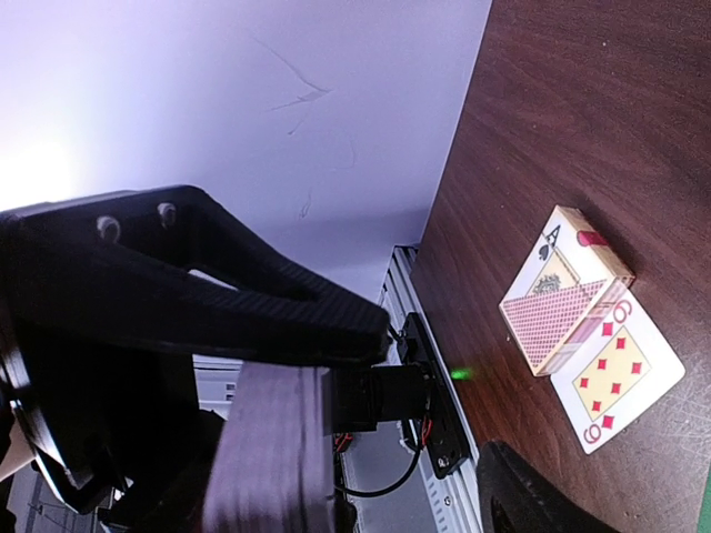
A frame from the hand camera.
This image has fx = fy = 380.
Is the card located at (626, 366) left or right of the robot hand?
Right.
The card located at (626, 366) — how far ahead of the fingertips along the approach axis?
Around 0.070 metres.
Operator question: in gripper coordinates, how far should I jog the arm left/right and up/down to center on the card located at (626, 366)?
Right by 0.146 metres, down by 0.034 metres.
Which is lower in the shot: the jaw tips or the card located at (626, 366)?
The jaw tips.
